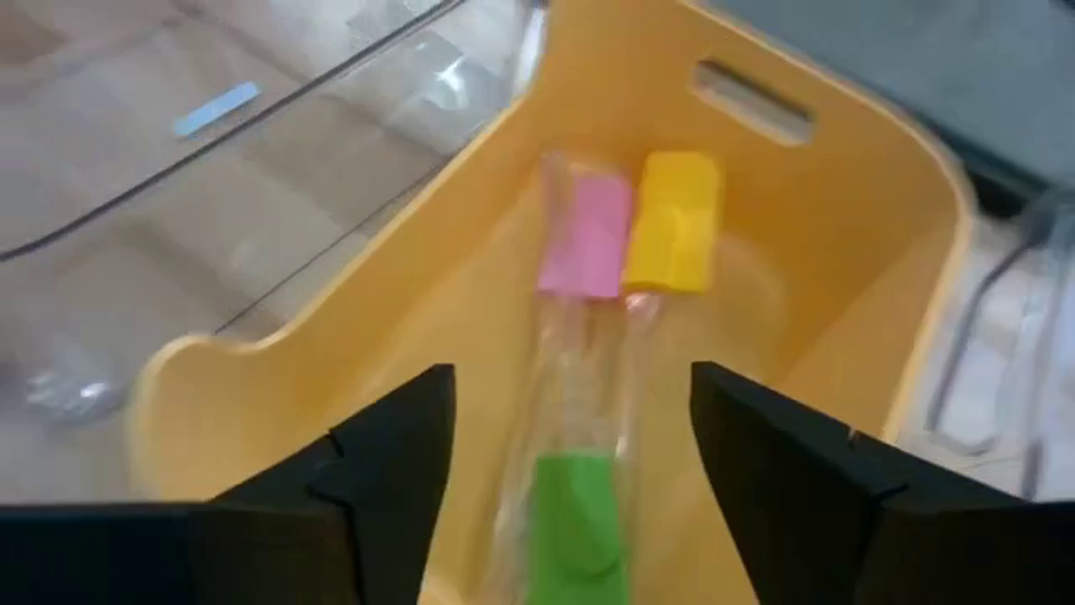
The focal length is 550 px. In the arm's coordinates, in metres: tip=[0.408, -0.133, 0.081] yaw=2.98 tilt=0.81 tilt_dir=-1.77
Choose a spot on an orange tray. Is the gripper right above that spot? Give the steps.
Orange tray: pixel (874, 220)
Spot straight below the gripper: (556, 467)
Error right in the image ~ 0.111 m
Error up in the image ~ 0.080 m
Image right, in the arm's axes = (cos(yaw), sin(yaw)) = (cos(2.98), sin(2.98)) = (-0.987, 0.161)
Image up, in the arm's axes = (-sin(yaw), cos(yaw)) = (-0.161, -0.987)
Move = error right * image right + error up * image up = 0.111 * (-0.987, 0.161) + 0.080 * (-0.161, -0.987) = (-0.122, -0.061) m
Goal = tip + move = (0.408, -0.133) + (-0.122, -0.061) = (0.286, -0.194) m
Distance to move = sqrt((-0.122)**2 + (-0.061)**2) = 0.136 m
Lined up (within 0.02 m)? 0.136 >= 0.02, so no
